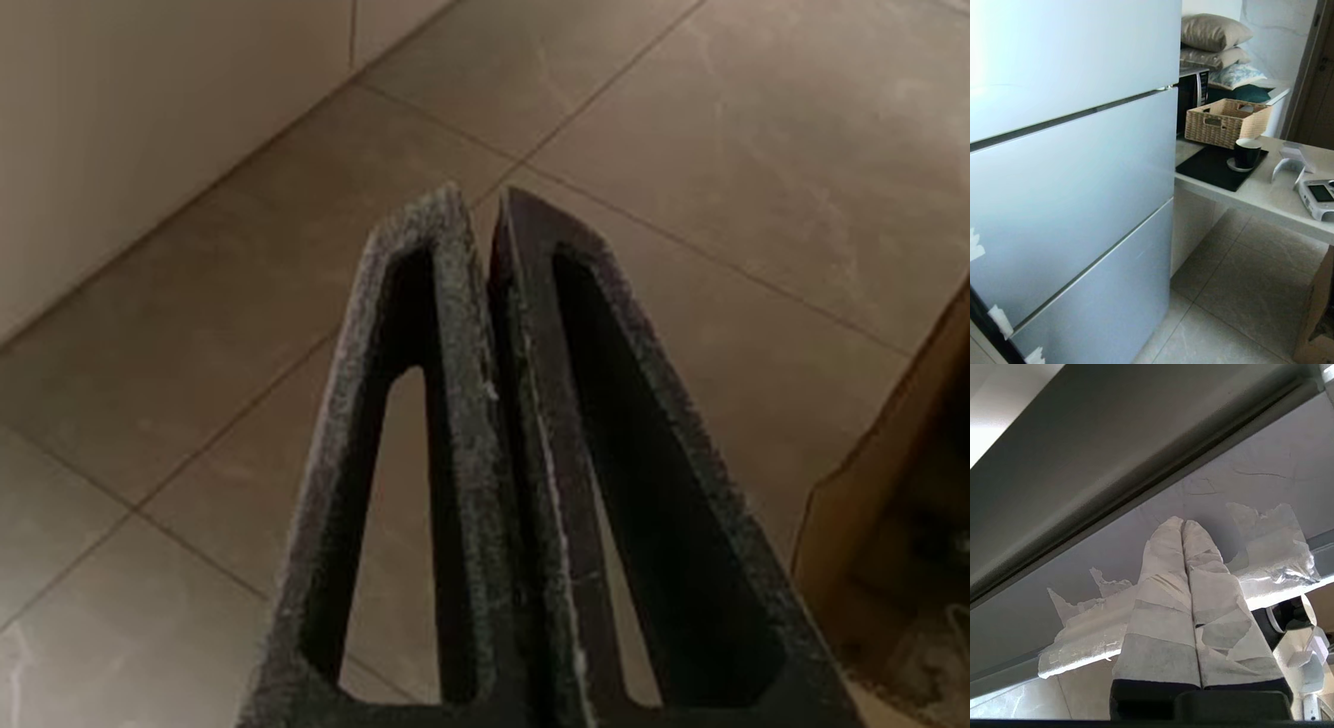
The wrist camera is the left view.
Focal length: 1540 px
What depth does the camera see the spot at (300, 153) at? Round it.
1.6 m.
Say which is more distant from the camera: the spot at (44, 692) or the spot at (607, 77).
The spot at (607, 77).
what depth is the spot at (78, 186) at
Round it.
1.3 m.
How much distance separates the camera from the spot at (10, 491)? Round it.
1.3 m.
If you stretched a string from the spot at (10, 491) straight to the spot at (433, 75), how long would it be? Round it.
0.7 m.
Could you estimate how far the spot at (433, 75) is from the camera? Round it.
1.7 m.
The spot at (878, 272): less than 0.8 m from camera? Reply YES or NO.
NO.
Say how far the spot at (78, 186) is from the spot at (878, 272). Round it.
0.8 m.
